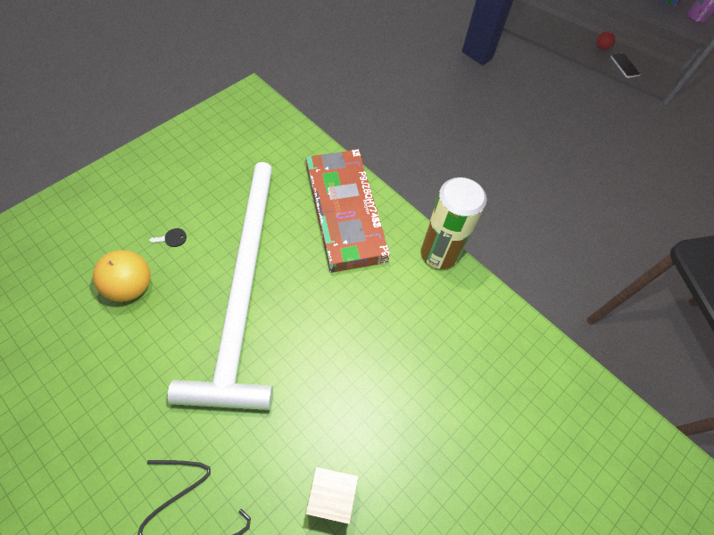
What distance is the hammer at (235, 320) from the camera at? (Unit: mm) 553mm
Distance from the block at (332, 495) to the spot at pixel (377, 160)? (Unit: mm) 1510mm
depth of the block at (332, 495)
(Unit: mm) 456mm
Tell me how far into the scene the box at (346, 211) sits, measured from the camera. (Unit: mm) 636mm
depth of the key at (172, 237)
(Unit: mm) 628mm
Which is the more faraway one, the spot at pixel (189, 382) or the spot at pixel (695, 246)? The spot at pixel (695, 246)
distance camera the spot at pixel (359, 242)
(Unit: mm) 613mm
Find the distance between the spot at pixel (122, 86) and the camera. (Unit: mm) 1943mm
